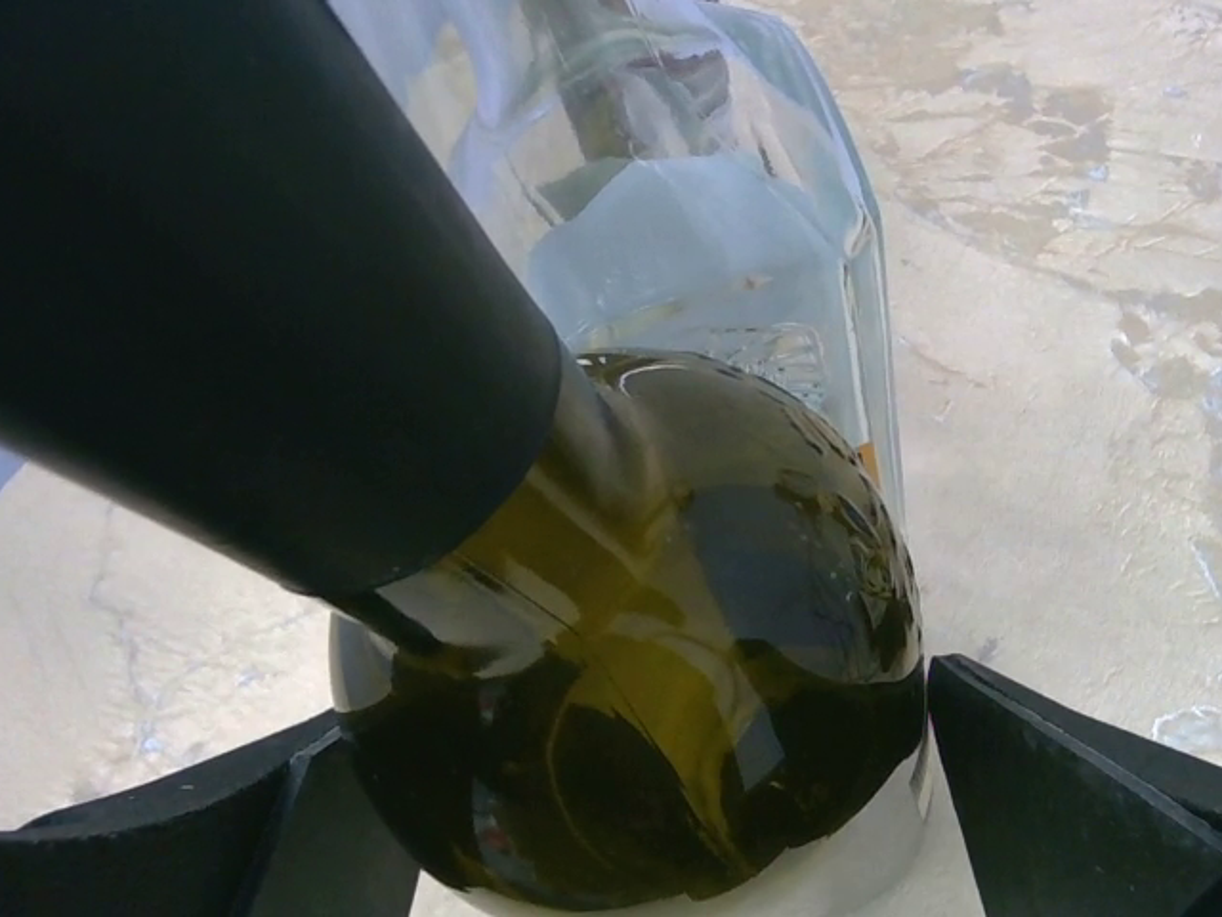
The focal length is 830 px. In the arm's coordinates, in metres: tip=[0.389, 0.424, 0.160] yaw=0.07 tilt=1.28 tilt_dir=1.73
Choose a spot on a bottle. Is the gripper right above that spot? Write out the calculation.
Bottle: pixel (587, 533)
Going straight down, the gripper lands at: (814, 799)
Gap right in the image ≈ 0.009 m (measured in the arm's xy plane; from this camera angle, the point appears left of the landing spot)
Gap up in the image ≈ -0.007 m (measured in the arm's xy plane; from this camera angle, the point appears above the landing spot)
Image right, in the arm's axes = (cos(yaw), sin(yaw)) = (cos(0.07), sin(0.07)) = (0.998, 0.070)
Image up, in the arm's axes = (-sin(yaw), cos(yaw)) = (-0.070, 0.998)
Move = gap right × image right + gap up × image up = 0.009 × (0.998, 0.070) + (-0.007) × (-0.070, 0.998) = (0.009, -0.006) m
New position = tip + move = (0.389, 0.424) + (0.009, -0.006) = (0.398, 0.418) m
Length of the move = √(0.009² + (-0.006)²) = 0.011 m
Lined up (within 0.02 m)? 0.011 < 0.02, so yes
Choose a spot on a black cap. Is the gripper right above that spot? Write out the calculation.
Black cap: pixel (210, 306)
Going straight down, the gripper lands at: (814, 799)
Gap right in the image ≈ 0.004 m
Gap up in the image ≈ -0.012 m (measured in the arm's xy plane; from this camera angle, the point appears above the landing spot)
Image right, in the arm's axes = (cos(yaw), sin(yaw)) = (cos(0.07), sin(0.07)) = (0.998, 0.070)
Image up, in the arm's axes = (-sin(yaw), cos(yaw)) = (-0.070, 0.998)
Move = gap right × image right + gap up × image up = 0.004 × (0.998, 0.070) + (-0.012) × (-0.070, 0.998) = (0.005, -0.012) m
New position = tip + move = (0.389, 0.424) + (0.005, -0.012) = (0.394, 0.412) m
Length of the move = √(0.005² + (-0.012)²) = 0.013 m
Lined up (within 0.02 m)? 0.013 < 0.02, so yes
